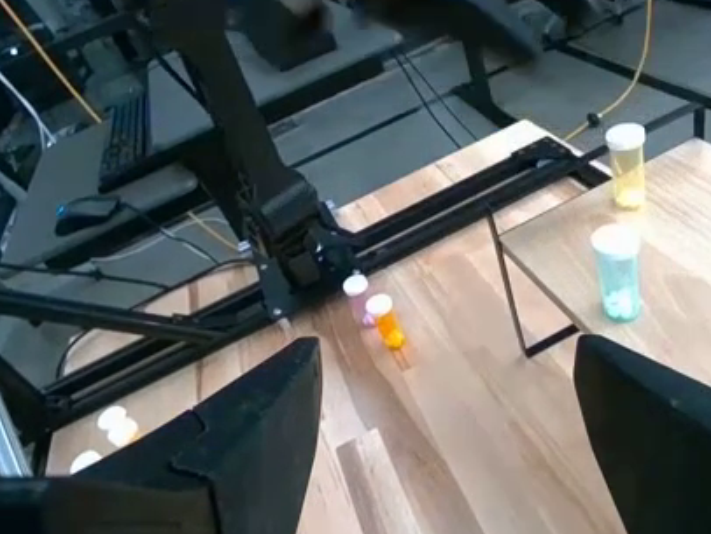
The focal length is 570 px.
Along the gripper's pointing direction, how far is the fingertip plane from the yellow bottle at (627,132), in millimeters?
323

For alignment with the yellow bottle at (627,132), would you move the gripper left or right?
right

